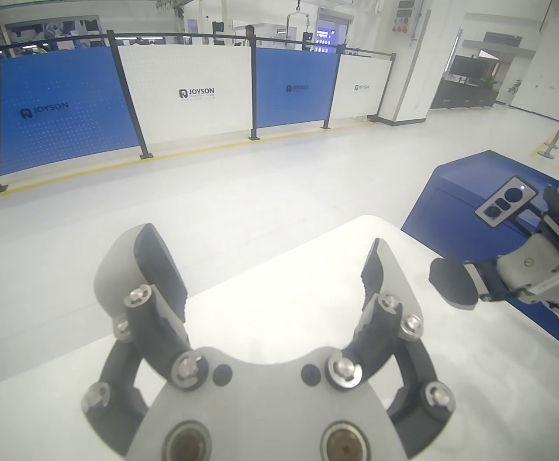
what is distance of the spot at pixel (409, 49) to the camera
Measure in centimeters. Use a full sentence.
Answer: Measured from the camera, the spot at pixel (409, 49) is 333.5 cm away.
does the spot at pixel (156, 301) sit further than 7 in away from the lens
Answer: no
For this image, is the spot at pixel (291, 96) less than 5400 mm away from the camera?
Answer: yes
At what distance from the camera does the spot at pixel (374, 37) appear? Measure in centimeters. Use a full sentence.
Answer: Measured from the camera, the spot at pixel (374, 37) is 364.9 cm away.
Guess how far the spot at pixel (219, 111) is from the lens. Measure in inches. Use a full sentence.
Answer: The estimated depth of the spot at pixel (219, 111) from the camera is 103.9 in.
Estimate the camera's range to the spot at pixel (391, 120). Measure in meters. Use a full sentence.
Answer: The camera sees the spot at pixel (391, 120) at a depth of 3.997 m.
